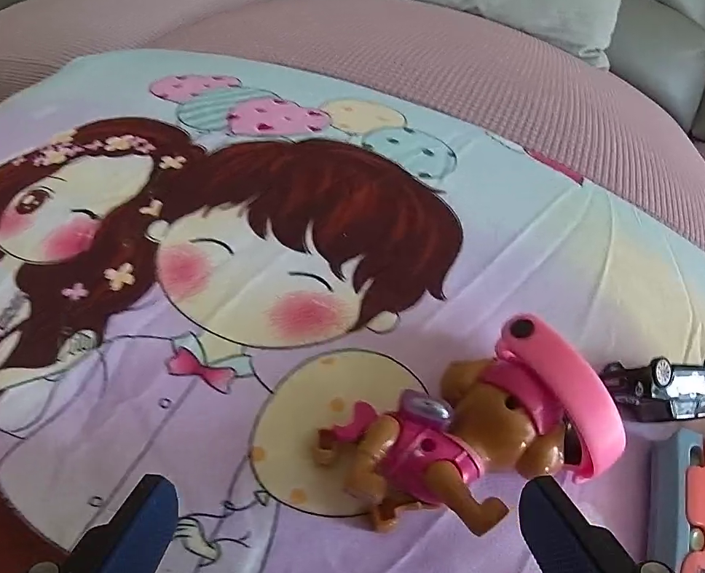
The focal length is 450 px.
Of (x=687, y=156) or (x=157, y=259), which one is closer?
(x=157, y=259)

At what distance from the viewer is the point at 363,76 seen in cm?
38.3

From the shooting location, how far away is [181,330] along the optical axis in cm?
16.6

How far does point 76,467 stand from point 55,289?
0.275 ft

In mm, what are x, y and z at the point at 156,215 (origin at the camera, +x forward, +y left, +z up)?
(199, 93, 36)

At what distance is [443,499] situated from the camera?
11.7 centimetres

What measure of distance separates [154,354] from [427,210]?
15.0cm

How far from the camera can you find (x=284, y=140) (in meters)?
0.254

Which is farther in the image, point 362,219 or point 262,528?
point 362,219

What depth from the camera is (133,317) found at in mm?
166

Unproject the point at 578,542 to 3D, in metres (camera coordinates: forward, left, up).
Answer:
(0.074, -0.048, -0.052)

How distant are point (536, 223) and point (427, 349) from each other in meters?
0.121

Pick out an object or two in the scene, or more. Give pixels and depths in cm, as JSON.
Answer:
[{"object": "toy dog", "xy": [435, 461], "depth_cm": 12.2}]

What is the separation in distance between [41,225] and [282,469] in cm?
17.2

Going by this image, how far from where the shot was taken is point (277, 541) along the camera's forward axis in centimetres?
12.1

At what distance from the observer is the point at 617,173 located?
1.145 ft

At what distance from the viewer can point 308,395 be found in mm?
157

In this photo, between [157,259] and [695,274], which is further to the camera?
[695,274]
